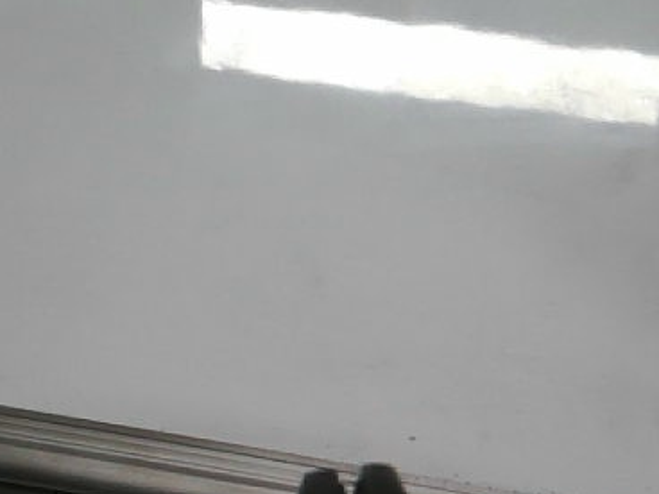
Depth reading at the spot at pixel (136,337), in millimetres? 279
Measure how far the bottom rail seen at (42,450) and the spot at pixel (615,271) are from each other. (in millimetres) 190
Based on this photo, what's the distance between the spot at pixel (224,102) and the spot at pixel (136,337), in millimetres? 85
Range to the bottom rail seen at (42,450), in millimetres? 265
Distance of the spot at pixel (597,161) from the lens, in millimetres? 298
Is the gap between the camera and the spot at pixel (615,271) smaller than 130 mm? no
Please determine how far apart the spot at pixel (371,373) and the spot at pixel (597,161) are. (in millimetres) 106
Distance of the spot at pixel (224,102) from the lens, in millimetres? 302
